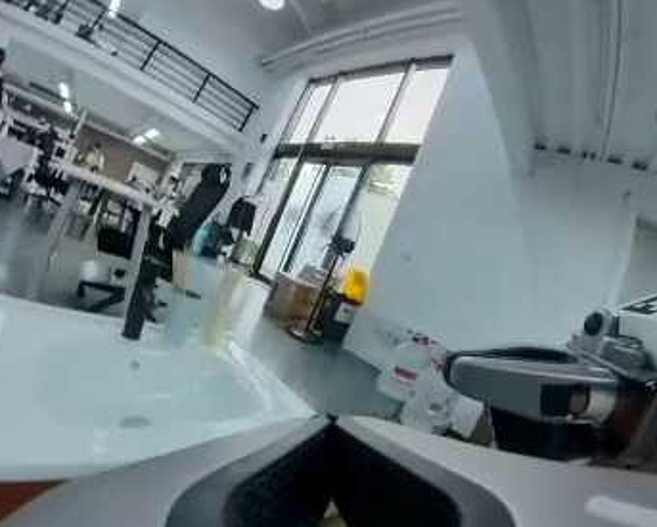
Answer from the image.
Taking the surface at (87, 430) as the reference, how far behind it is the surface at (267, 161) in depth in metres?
around 5.33 meters
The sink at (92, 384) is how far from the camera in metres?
around 0.36 meters
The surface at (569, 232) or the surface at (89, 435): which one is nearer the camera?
the surface at (89, 435)
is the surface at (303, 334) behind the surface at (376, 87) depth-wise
no
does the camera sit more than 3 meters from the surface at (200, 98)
yes
